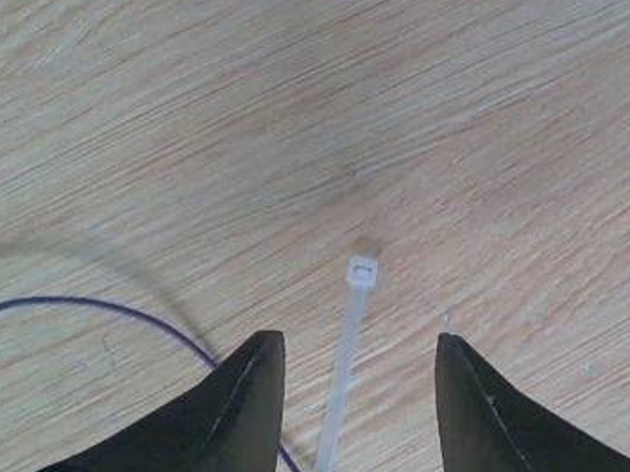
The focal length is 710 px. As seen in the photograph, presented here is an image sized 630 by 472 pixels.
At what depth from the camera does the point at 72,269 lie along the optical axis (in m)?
0.185

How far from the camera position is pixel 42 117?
0.182m

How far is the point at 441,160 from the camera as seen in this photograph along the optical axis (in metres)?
0.177

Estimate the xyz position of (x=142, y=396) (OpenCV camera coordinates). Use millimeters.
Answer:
(-45, 42, 188)

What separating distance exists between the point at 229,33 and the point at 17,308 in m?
0.089

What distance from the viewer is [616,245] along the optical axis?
0.580 feet

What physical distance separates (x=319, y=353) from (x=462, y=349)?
0.063 m

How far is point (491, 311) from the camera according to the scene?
18.0 centimetres

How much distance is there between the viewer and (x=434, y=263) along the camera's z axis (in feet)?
0.590

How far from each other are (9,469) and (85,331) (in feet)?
0.143

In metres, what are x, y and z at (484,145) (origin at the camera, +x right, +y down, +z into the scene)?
(0.043, -0.023, 0.176)

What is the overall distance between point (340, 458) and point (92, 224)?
89mm

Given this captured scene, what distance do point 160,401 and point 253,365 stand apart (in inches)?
3.08

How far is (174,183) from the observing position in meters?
0.182

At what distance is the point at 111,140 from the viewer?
18.1cm

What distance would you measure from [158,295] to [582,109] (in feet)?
0.388

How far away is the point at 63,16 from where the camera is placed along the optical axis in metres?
0.179

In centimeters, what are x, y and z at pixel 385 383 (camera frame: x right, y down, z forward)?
(1.9, 3.9, 18.4)
